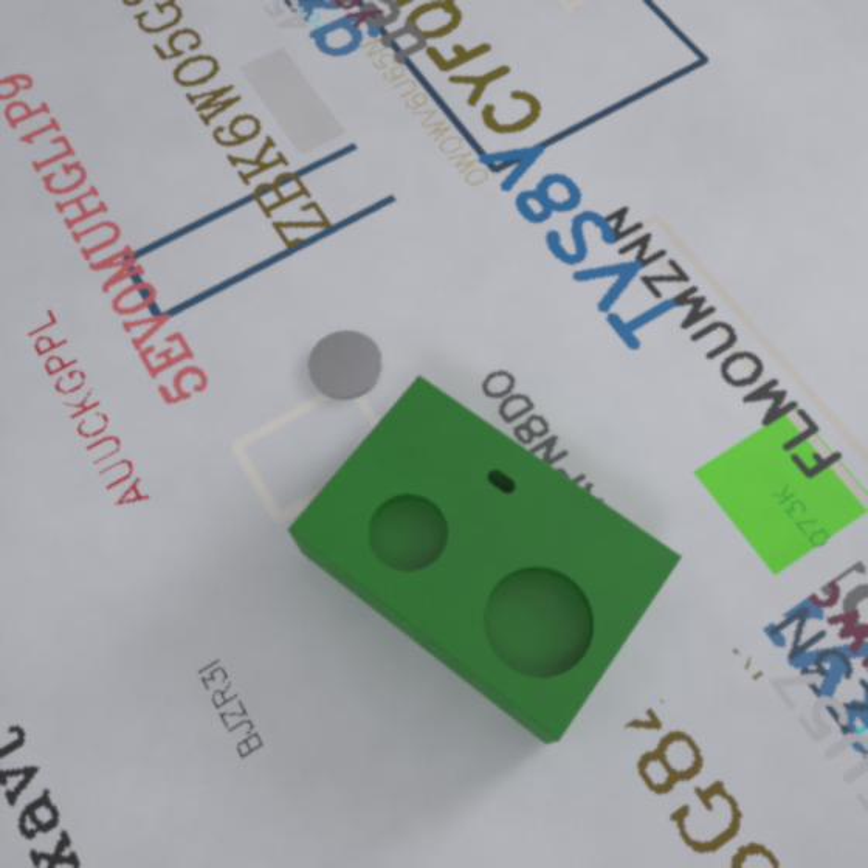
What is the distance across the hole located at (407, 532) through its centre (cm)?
2
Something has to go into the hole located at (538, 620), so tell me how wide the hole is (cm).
3
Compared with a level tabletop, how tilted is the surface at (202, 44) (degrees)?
0
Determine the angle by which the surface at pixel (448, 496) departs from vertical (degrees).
90
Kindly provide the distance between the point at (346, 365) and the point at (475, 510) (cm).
7
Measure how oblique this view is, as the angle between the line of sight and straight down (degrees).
22
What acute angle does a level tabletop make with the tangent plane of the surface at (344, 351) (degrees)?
0
